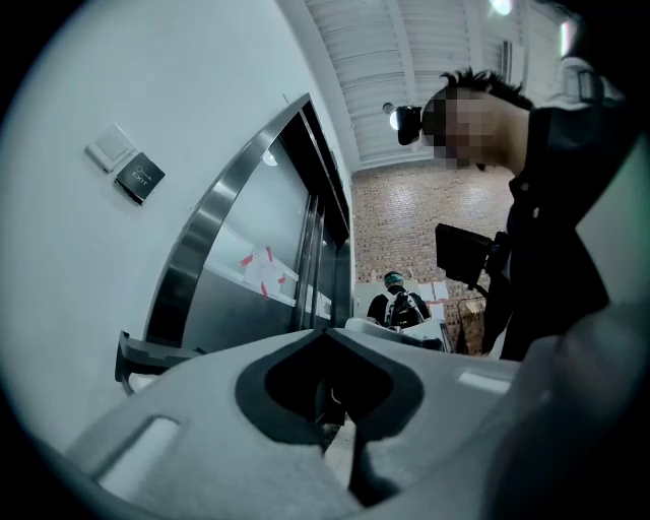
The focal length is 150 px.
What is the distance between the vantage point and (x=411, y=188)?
355.1 cm

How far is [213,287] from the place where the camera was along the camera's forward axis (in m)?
0.533

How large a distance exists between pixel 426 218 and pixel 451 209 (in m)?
0.763

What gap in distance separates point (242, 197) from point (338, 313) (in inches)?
70.48

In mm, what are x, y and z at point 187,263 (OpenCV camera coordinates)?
(-308, 15, 275)

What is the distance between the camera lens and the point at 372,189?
3.935 m

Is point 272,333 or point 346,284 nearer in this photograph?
point 272,333

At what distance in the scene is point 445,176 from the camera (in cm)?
344.7

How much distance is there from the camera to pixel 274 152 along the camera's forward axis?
1051 mm

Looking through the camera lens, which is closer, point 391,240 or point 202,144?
point 202,144

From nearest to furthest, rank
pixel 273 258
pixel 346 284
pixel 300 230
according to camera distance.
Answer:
pixel 273 258 → pixel 300 230 → pixel 346 284

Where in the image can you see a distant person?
[398,300]

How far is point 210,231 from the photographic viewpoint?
339mm

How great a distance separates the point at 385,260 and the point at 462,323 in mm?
1675

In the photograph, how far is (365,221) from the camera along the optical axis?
11.222ft

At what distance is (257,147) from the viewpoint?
0.520 meters

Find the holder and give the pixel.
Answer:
[137,356]

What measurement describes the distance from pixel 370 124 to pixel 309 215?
14.318ft

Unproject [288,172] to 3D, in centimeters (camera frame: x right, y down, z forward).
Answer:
(-32.6, -76.3, 125.6)
